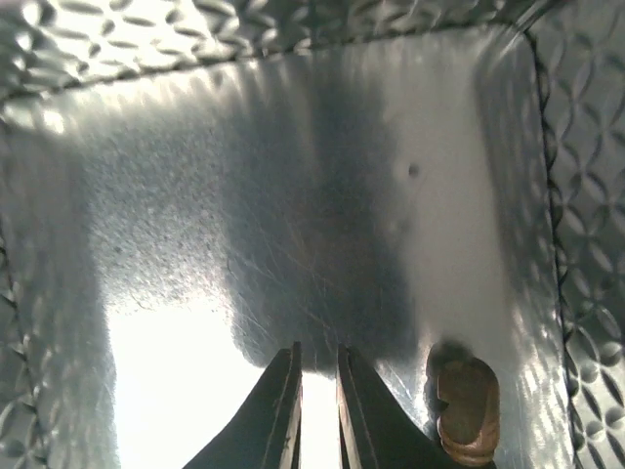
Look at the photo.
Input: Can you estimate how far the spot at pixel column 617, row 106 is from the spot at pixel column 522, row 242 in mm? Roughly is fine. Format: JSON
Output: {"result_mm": 44}
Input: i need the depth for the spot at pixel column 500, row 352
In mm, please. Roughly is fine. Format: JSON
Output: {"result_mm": 119}
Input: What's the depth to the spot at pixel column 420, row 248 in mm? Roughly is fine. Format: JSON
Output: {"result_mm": 118}
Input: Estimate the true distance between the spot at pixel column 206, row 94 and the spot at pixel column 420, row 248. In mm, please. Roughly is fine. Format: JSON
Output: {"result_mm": 81}
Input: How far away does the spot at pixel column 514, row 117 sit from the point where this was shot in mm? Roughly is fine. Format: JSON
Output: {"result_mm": 114}
